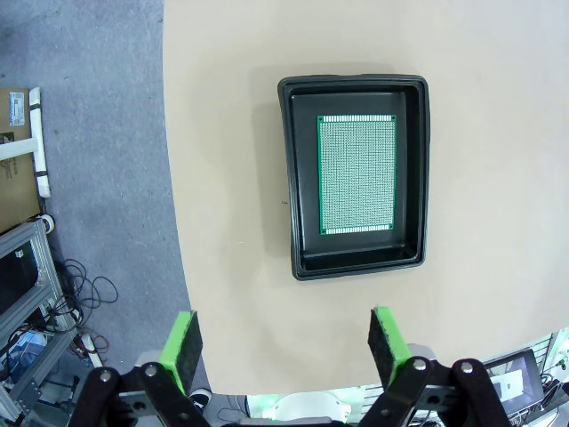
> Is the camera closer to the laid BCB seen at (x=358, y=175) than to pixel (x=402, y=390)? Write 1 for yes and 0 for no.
0
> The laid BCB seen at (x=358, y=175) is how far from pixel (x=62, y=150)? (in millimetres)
1328
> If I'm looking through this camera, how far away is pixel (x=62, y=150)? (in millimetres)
1120
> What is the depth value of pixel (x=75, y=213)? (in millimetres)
1211
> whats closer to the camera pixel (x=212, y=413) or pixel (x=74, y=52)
pixel (x=74, y=52)
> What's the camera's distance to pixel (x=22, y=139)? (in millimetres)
1004
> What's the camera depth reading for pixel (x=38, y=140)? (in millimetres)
1060
